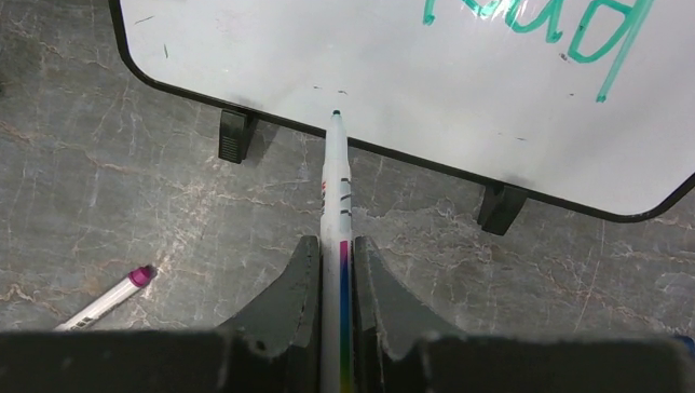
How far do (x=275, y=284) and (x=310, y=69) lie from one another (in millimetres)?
144

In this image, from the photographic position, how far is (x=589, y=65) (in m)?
0.188

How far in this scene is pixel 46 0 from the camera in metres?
0.275

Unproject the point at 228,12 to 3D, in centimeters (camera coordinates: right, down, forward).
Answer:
(-5.4, -8.4, 21.1)

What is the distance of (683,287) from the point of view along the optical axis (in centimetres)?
27.5

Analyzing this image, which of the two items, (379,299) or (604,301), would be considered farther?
(604,301)

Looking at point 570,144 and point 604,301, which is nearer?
point 570,144

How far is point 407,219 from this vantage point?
10.71 inches

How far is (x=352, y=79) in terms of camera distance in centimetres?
22.0

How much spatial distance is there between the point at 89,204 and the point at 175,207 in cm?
5.1

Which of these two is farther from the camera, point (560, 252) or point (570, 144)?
point (560, 252)

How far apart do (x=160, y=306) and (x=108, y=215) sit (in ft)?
0.202

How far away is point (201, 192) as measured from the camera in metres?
0.274

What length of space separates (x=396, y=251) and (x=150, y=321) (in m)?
0.150

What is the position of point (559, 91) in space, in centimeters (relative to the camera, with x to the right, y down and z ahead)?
(9.1, -4.5, 19.9)

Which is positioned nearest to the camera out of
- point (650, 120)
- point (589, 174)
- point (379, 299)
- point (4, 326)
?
point (379, 299)

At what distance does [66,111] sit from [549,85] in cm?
26.5

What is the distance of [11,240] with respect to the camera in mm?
273

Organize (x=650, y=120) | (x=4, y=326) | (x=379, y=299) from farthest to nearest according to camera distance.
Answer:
(x=4, y=326) > (x=650, y=120) > (x=379, y=299)

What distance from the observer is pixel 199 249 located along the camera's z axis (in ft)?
0.897

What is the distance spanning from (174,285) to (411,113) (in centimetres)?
16.8

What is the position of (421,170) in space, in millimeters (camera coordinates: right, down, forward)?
(43, -15, 270)

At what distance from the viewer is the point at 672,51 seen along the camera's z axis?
176mm
